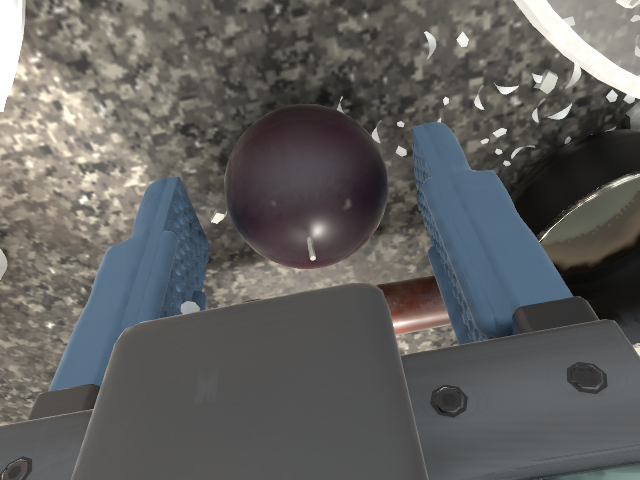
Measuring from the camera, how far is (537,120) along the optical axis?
171 mm

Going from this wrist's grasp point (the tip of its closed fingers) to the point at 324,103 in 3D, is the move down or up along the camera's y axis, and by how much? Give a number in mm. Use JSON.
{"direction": "up", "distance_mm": 28}

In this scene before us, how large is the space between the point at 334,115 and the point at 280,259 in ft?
0.14

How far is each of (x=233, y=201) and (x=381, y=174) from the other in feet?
0.14

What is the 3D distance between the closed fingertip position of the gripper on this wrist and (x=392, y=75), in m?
0.04

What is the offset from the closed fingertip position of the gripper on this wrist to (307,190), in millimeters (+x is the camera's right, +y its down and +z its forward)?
(2, 3, -25)

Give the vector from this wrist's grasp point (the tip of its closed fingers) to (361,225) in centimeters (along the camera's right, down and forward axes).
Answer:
(1.7, 1.1, -1.5)

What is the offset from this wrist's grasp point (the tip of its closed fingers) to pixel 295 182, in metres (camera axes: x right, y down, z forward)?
(-0.001, 0.001, -0.025)

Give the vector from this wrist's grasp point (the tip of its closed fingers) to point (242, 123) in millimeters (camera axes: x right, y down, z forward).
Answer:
(-20, -23, 9)

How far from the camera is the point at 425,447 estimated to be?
63 mm

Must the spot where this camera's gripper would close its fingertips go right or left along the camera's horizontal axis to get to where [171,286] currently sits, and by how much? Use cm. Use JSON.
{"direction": "left", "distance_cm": 3.2}

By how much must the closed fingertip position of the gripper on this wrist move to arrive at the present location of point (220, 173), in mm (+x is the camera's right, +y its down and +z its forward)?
(-30, -8, 21)

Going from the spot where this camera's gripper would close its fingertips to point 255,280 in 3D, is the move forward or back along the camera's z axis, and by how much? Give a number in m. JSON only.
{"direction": "forward", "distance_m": 0.054}

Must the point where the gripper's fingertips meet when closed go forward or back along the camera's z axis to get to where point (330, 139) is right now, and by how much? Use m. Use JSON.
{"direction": "back", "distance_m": 0.021}

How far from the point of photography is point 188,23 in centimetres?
14.7

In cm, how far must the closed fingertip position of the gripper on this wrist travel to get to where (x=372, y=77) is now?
4.1

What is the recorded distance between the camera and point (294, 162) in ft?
0.44

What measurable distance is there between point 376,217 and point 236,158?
1.69 inches

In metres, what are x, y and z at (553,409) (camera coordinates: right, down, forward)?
(0.029, 0.021, 0.063)

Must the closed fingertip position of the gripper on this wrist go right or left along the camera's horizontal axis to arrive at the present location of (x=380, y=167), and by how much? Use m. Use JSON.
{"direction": "right", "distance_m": 0.022}
